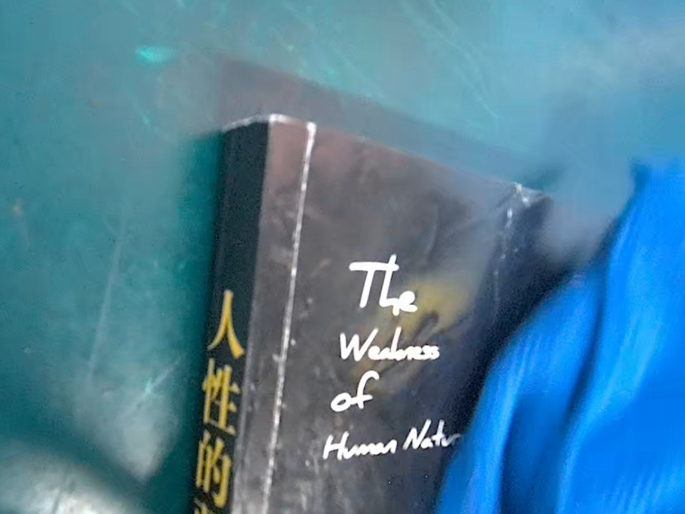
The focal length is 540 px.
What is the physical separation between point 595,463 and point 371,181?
74 mm

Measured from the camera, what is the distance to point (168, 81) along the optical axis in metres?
0.079

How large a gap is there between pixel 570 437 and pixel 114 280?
0.097m

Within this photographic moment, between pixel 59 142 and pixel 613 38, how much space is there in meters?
0.149

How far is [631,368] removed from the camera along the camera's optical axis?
127 millimetres

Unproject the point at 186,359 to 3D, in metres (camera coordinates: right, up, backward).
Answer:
(-0.026, -0.016, -0.085)

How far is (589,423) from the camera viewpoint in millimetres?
123

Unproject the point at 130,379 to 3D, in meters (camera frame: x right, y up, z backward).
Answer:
(-0.033, -0.018, -0.078)

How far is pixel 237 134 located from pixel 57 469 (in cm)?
5.5

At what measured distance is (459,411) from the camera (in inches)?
4.86

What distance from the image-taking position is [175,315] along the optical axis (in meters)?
0.083

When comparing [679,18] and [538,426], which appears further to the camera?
[679,18]

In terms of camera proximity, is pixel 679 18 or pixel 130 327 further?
pixel 679 18

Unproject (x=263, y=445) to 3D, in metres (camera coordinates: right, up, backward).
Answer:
(-0.014, -0.030, -0.088)

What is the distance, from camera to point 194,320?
3.35 inches

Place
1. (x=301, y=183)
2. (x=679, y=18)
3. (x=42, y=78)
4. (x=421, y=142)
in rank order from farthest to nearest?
(x=679, y=18) > (x=421, y=142) > (x=301, y=183) > (x=42, y=78)

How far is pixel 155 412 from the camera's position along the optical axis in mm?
81

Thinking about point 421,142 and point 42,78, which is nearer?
point 42,78

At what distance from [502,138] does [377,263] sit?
5.2 centimetres

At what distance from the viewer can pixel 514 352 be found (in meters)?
0.123

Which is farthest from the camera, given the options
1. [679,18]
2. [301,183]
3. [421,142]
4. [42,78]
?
[679,18]

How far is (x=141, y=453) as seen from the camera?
0.264ft

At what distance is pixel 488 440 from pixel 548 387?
0.056ft
